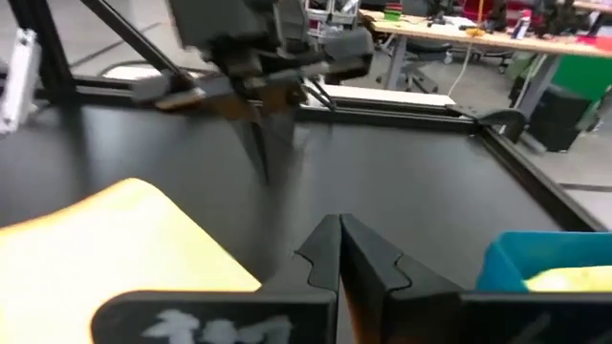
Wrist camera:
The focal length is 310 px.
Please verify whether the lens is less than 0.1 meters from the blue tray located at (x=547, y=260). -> nope
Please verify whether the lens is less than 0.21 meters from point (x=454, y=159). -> nope
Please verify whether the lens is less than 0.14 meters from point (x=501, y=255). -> nope
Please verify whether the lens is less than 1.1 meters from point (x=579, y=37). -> nope
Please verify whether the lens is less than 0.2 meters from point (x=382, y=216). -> nope
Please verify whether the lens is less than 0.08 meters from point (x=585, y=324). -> yep
